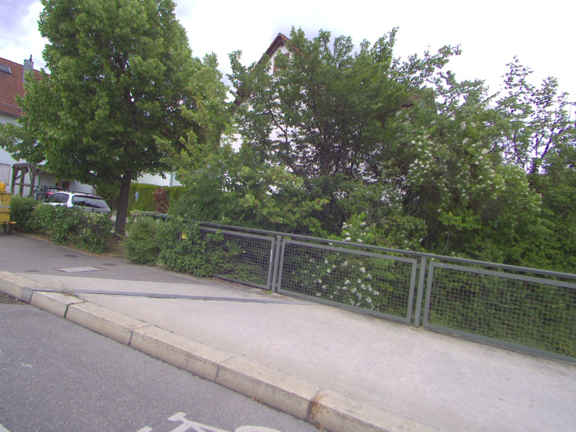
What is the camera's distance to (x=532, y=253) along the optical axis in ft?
29.5

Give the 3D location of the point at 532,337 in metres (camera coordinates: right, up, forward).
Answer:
(6.15, -2.97, 9.20)

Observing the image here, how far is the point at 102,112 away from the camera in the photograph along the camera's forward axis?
8.06 m

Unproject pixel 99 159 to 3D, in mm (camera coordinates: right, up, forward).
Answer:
(-4642, 1333, 8545)

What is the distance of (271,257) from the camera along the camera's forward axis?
6.71 m

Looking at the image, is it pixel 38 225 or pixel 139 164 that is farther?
pixel 139 164

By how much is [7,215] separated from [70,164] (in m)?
2.67

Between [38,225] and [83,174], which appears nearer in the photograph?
[83,174]

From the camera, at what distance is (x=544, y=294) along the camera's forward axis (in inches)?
356

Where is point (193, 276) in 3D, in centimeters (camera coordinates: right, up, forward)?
(-195, -121, 723)

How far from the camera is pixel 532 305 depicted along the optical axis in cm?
917

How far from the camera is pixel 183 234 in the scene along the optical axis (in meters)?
7.59

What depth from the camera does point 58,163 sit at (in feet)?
28.5

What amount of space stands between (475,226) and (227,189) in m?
5.63

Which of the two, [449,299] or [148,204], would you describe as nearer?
[449,299]

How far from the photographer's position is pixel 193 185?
7271 millimetres

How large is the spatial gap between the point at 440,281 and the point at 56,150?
978cm

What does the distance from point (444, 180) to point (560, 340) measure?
17.1 ft

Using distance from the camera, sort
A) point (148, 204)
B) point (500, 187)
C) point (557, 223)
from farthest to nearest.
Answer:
point (148, 204) > point (557, 223) > point (500, 187)

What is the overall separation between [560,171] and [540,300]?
3235 mm

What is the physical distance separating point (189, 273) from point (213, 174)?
79.7 inches

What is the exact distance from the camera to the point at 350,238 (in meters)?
6.84

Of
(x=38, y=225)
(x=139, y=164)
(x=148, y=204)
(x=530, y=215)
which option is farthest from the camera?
(x=148, y=204)
